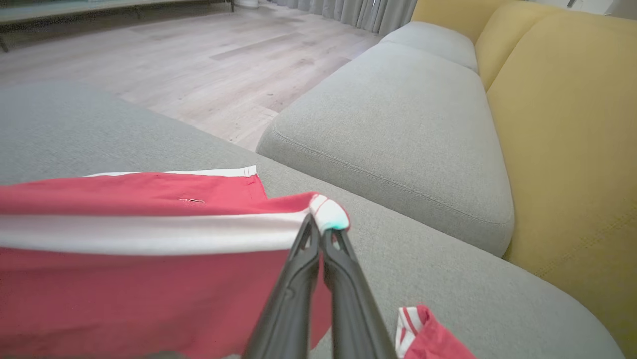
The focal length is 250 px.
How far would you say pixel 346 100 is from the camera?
60.6 cm

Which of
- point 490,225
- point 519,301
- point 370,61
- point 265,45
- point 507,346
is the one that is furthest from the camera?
point 265,45

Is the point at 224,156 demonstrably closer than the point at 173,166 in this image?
No

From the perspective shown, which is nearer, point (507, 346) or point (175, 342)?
point (175, 342)

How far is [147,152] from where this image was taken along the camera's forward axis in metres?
0.338

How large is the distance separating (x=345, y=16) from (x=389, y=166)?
3388 millimetres

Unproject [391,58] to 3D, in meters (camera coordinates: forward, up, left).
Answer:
(0.968, 0.562, -0.288)

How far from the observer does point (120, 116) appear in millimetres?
394

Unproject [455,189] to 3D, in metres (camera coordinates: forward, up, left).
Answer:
(0.463, 0.018, -0.258)

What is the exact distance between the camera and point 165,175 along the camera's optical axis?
28.9 cm

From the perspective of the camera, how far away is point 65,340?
17.0 centimetres

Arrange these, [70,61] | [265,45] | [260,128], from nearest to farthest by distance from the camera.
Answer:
[260,128], [70,61], [265,45]

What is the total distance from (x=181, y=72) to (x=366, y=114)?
1.289 metres

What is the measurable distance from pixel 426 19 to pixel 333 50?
2.795 ft

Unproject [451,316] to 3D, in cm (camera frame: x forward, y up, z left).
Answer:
(25.2, -12.2, -13.8)

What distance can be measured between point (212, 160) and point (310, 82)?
1.402 meters

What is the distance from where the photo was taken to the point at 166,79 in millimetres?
1279

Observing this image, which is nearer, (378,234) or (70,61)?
(378,234)

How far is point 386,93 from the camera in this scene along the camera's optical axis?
67.2 cm

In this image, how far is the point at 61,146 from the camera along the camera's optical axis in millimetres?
314

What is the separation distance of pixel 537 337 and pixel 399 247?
176 millimetres

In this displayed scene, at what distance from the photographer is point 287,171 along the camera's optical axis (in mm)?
390

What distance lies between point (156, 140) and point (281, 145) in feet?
0.728
